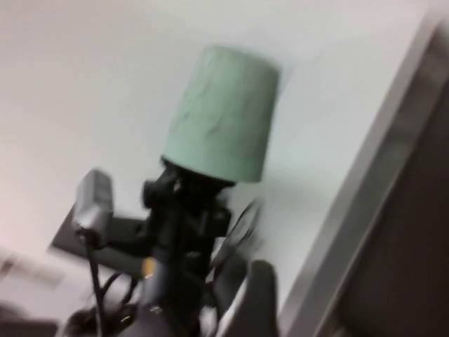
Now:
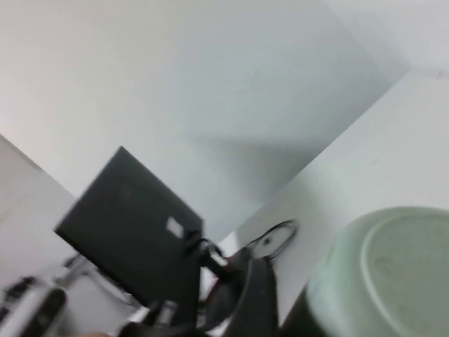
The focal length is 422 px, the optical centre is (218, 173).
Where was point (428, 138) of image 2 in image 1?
[324, 80]
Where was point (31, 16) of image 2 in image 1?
out of view
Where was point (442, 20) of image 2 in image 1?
out of view
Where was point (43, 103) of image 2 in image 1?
out of view
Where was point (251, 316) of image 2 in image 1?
on the gripper
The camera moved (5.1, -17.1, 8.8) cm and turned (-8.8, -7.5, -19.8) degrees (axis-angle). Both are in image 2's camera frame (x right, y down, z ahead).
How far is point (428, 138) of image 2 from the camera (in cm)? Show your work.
Match in image 1: (324, 80)
Lens distortion: small
With the camera's turn undone = (324, 80) rotated by (8.8, 7.5, 19.8) degrees = (430, 60)
Shift in y = 60 - 138 = -78 px
Pixels from centre = 60 - 173 = -113 px
Depth = (focal length * move down - pixels from centre * move ahead) / shift = (422 * (-17.1) - (-113) * 8.8) / (-78) = (-7216.2 - (-994.4)) / (-78) = -6221.8 / (-78) = 79.8 cm
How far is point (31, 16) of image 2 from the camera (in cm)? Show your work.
Match in image 1: out of view, so can't triangulate
Depth by eye ~ 89.2 cm
